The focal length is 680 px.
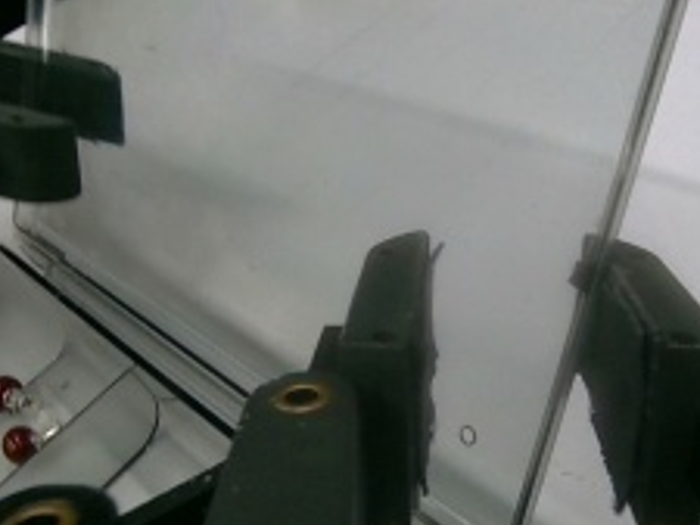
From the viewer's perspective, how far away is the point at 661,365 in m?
0.068

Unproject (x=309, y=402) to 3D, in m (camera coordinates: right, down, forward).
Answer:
(-0.004, 0.014, 0.070)

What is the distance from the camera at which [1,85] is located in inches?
8.87

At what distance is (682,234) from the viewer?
0.188 metres

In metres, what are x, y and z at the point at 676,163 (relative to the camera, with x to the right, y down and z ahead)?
(0.107, -0.033, 0.209)

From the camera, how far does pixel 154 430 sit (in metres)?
0.199

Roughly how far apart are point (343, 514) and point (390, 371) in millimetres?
21

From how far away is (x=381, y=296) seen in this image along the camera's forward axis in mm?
85

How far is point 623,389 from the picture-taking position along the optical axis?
0.077m

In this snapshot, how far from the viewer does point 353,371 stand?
0.074m

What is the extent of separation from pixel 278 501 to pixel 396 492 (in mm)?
24

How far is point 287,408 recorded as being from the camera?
6.9 cm

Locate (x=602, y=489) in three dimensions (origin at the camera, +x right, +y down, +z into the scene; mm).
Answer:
(57, 51, 145)

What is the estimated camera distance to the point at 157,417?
0.201 metres
